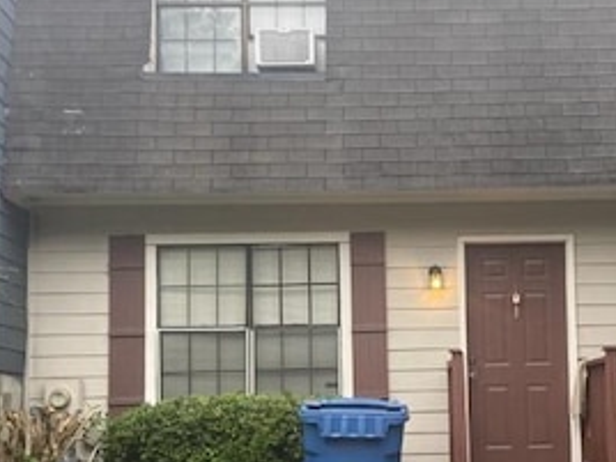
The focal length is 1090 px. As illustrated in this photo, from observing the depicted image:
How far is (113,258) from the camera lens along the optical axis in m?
9.31

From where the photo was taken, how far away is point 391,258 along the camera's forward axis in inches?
359

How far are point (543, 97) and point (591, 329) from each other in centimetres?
197

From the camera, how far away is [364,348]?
8.98 meters

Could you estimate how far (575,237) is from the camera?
9008mm

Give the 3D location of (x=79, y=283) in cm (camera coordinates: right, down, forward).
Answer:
(-187, 45, 931)

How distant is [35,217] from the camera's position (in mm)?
9463

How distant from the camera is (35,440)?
7.96m

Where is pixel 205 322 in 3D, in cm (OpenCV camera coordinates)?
(-84, 77, 921)

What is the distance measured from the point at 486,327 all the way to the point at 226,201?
7.74ft

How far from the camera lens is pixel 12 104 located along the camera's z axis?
9.23 metres

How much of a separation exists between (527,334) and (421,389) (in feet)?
3.26

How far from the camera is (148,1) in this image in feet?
32.0

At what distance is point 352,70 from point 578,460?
3.76m

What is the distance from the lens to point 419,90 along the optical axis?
30.1ft

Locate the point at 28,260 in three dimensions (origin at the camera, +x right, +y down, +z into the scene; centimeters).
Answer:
(-229, 26, 940)

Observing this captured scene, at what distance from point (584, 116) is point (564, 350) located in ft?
6.37

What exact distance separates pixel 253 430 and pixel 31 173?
274 cm
